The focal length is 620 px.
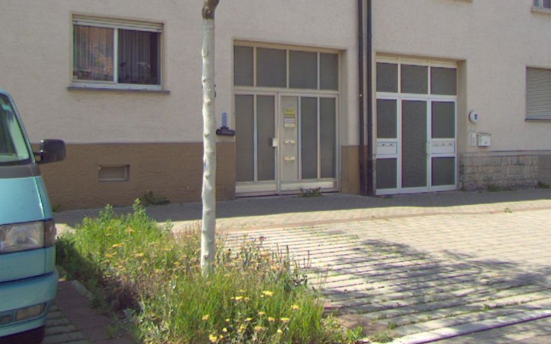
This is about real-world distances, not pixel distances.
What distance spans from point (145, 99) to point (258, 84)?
106 inches

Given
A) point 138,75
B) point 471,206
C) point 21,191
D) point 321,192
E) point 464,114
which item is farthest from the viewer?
point 464,114

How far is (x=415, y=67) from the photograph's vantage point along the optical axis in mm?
15929

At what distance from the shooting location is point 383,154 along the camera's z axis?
15510 millimetres

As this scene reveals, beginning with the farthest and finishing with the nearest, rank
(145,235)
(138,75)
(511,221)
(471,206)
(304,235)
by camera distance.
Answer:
(471,206) > (138,75) > (511,221) > (304,235) > (145,235)

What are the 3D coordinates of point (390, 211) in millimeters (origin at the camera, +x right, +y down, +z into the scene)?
(2057, 679, 11374)

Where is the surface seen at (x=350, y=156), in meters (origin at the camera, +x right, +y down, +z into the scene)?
(1.71, -0.34, 14.40)

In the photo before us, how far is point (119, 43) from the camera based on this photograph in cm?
1182

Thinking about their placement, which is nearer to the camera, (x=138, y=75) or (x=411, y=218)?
(x=411, y=218)

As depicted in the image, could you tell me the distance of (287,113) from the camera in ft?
45.0

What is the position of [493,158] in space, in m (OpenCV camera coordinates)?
(5.91, -0.37, 17.20)

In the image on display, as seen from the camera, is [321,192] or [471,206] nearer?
[471,206]

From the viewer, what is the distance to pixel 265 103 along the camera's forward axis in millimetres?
13388

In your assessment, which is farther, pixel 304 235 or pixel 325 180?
pixel 325 180

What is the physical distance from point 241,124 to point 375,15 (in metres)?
4.35

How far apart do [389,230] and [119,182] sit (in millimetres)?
5003

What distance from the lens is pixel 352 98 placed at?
14.4 meters

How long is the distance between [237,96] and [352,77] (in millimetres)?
2982

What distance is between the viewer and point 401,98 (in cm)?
1574

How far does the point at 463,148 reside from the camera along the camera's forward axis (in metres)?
16.6

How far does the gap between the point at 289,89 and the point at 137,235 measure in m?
7.73

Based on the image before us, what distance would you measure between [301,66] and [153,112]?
3831mm

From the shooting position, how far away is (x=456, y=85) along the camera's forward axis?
16.6 m
